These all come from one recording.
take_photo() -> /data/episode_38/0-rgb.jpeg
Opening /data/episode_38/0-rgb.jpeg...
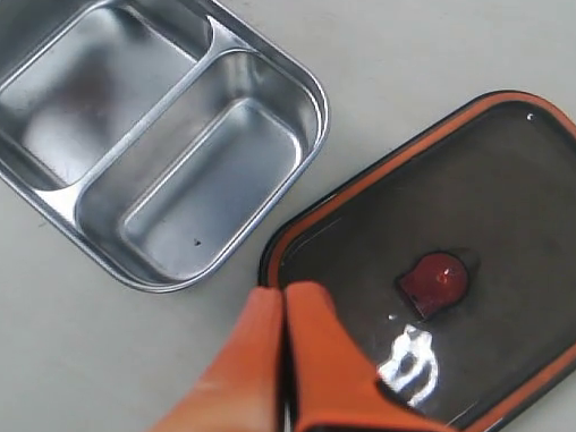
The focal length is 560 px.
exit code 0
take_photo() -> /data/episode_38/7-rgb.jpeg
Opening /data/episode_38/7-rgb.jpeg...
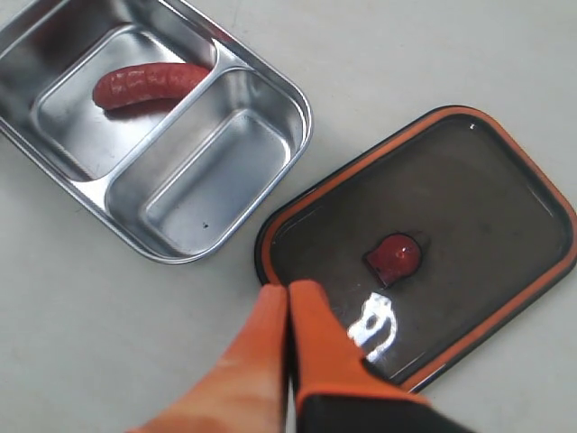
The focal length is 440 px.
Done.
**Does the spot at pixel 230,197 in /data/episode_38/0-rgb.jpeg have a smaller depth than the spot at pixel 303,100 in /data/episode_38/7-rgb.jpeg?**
No.

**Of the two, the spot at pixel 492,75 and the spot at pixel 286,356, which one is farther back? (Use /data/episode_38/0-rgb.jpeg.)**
spot at pixel 492,75

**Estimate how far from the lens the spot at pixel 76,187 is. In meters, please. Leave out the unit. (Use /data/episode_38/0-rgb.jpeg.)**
0.307

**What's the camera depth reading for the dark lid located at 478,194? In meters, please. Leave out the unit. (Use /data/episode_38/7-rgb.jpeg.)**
0.353

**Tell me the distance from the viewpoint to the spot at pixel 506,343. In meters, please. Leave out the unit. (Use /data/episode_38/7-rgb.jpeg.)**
0.322

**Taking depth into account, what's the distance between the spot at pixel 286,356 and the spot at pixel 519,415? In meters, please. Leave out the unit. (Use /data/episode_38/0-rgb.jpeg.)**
0.271

